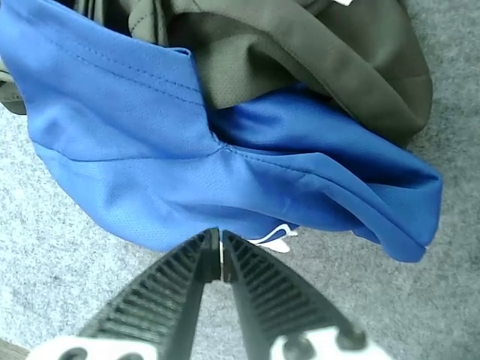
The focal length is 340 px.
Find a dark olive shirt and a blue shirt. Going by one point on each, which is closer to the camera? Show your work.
Dark olive shirt: at (300, 45), depth ~ 14.3 cm
Blue shirt: at (150, 150), depth ~ 16.3 cm
Comparison: 14.3 < 16.3
Answer: dark olive shirt
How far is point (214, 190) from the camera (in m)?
0.154
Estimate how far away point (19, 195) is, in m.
0.292
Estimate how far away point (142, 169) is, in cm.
17.4
